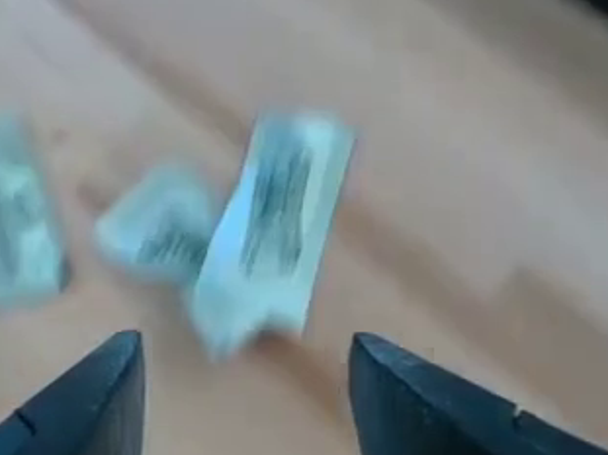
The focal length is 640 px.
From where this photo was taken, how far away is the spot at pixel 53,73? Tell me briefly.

Maybe 20.2 cm.

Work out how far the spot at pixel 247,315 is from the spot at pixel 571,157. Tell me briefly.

~10.4 cm

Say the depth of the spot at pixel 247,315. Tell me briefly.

Roughly 18.1 cm from the viewpoint.

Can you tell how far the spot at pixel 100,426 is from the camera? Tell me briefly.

About 7.2 cm.

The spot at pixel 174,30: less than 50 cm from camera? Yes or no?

yes

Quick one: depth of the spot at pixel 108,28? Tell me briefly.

Its depth is about 20.4 cm.

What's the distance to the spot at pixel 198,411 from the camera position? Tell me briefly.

19.0 cm.

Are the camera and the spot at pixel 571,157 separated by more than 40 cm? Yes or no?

no

